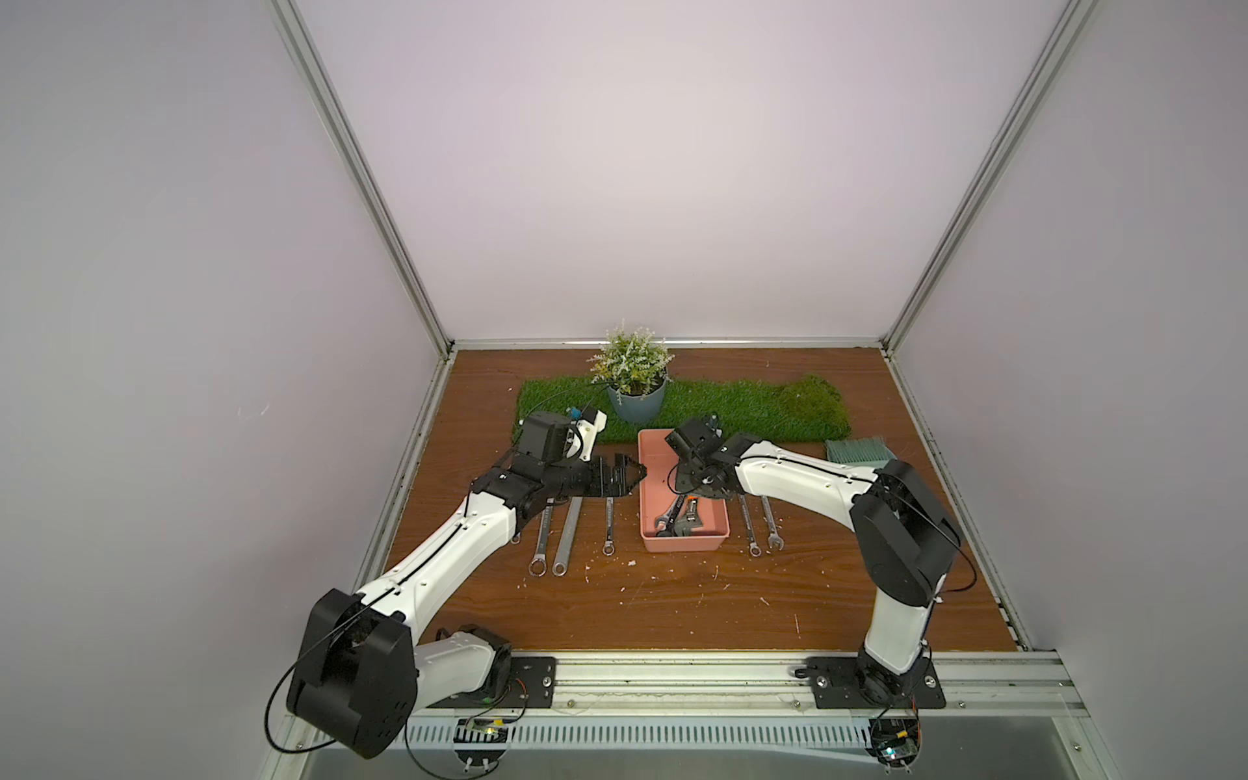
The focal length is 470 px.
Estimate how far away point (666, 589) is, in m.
0.845
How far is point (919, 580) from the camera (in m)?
0.473
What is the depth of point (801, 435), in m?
1.039
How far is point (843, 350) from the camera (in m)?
1.251
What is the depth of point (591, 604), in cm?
83.7
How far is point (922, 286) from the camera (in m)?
1.094
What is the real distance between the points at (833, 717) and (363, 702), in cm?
66.6
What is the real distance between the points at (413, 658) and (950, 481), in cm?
107.0
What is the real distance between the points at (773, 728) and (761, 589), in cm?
20.2
